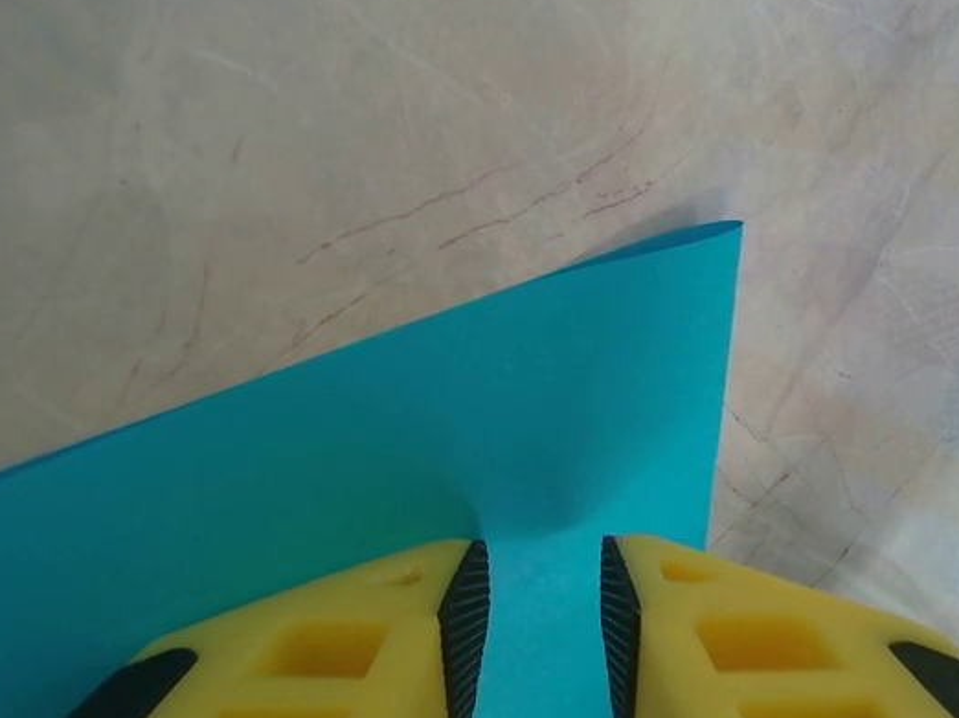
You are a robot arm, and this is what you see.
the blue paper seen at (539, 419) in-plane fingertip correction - right 0.0 centimetres; up 2.0 centimetres
